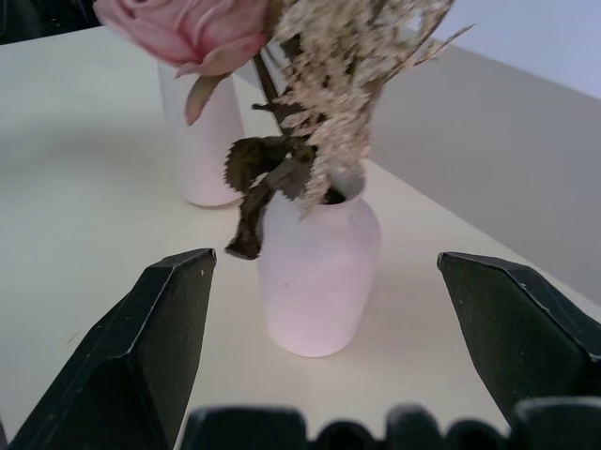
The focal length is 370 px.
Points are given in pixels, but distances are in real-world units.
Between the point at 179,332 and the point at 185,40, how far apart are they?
0.252 ft

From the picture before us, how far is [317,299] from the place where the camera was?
212 mm

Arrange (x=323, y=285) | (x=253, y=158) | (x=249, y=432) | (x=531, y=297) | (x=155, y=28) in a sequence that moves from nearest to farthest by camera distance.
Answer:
1. (x=249, y=432)
2. (x=531, y=297)
3. (x=155, y=28)
4. (x=253, y=158)
5. (x=323, y=285)

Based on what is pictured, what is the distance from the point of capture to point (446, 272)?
0.335 ft

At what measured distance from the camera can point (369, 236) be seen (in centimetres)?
20.6

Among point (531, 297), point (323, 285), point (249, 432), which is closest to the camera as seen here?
point (249, 432)

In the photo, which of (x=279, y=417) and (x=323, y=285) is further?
(x=323, y=285)

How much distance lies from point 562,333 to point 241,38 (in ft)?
0.323

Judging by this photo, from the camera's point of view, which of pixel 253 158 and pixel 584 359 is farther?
pixel 253 158

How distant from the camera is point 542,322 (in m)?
0.065

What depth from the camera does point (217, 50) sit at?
0.101m

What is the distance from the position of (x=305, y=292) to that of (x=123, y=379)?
15.6cm

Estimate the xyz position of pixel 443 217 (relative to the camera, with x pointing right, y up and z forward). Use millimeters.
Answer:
(156, 8, 389)

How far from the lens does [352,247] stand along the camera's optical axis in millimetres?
197

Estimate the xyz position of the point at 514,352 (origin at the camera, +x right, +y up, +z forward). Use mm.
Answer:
(43, -25, 72)

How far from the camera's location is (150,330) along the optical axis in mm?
62

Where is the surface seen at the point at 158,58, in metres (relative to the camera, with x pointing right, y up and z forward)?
(-0.040, 0.048, 0.106)

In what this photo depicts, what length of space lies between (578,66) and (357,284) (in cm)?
58.6

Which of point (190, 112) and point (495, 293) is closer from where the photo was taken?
point (495, 293)

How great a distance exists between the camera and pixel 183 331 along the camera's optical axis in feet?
0.253

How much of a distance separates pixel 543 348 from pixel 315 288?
146 millimetres

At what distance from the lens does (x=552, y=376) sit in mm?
63

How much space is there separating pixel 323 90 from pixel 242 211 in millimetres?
77
